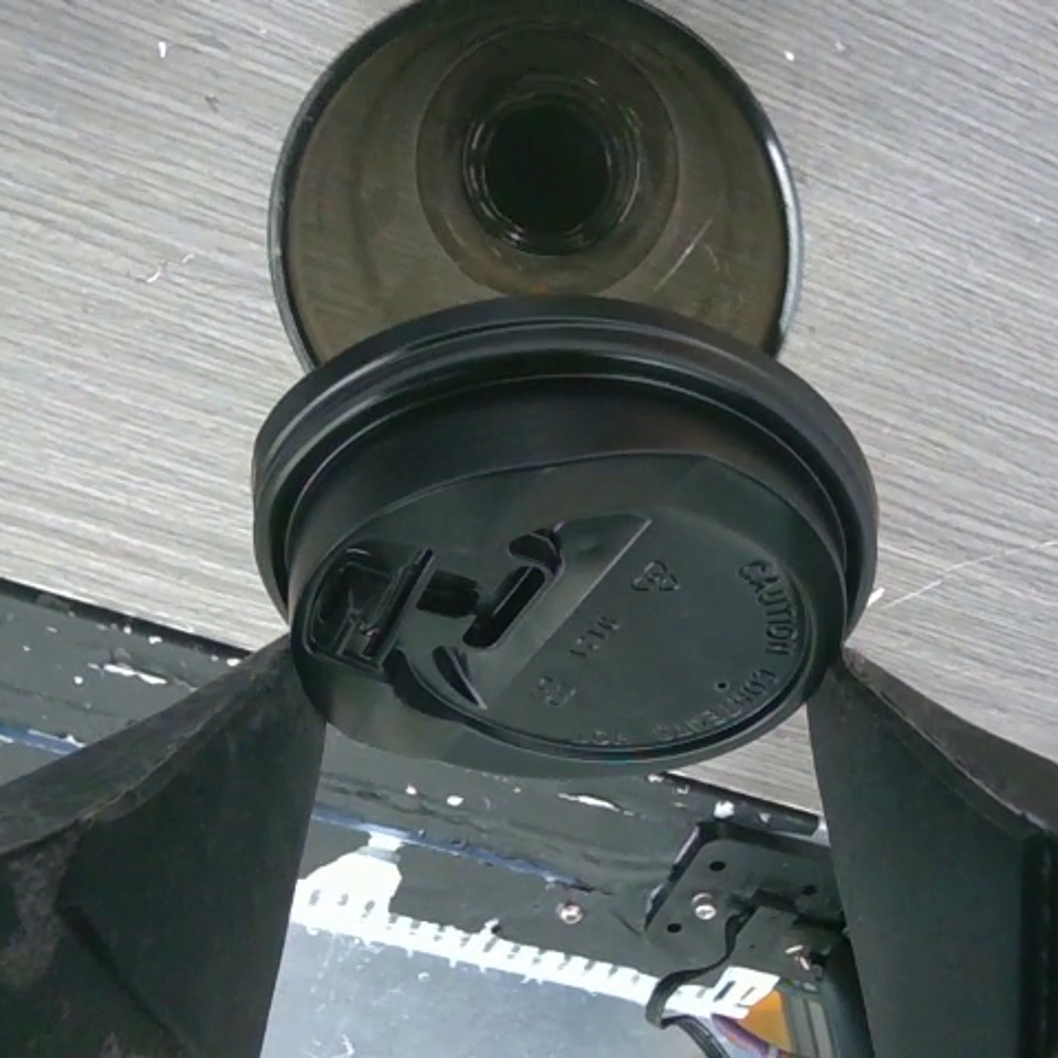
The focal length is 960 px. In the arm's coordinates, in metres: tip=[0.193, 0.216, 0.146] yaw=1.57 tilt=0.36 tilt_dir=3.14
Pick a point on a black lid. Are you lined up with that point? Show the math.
Black lid: at (569, 508)
Going straight down, the gripper lands at: (568, 656)
Offset right in the image: about 0.001 m
Offset up in the image: about 0.037 m
Image right, in the arm's axes = (cos(yaw), sin(yaw)) = (cos(1.57), sin(1.57)) = (0.001, 1.000)
Image up, in the arm's axes = (-sin(yaw), cos(yaw)) = (-1.000, 0.001)
Move = offset right * image right + offset up * image up = 0.001 * (0.001, 1.000) + 0.037 * (-1.000, 0.001) = (-0.037, 0.001) m
Target = tip + move = (0.193, 0.216) + (-0.037, 0.001) = (0.156, 0.217) m
Length of the move = sqrt((-0.037)^2 + 0.001^2) = 0.037 m
Lined up (within 0.02 m)? 0.037 >= 0.02, so no
